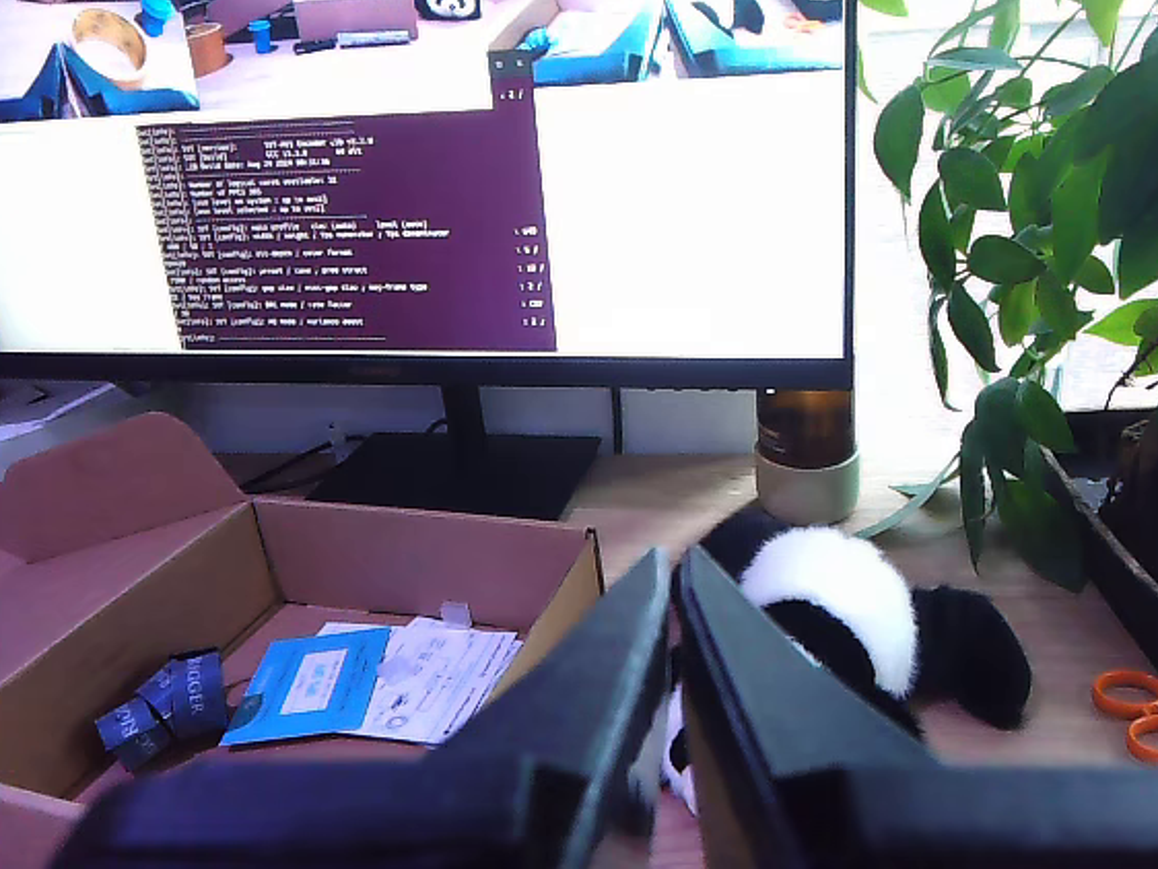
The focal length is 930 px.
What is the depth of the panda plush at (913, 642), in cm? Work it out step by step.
Physical size ~ 16.3 cm
Opposite edges: (729, 519), (1022, 715)
Size in the image = sqrt((1022 - 729)**2 + (715 - 519)**2) = 353 px
Depth = focal length * physical size / size in the image = 930 * 16.3 / 353 = 42.9 cm
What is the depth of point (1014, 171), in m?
0.48
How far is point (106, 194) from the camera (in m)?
0.55
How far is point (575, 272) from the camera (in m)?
0.51
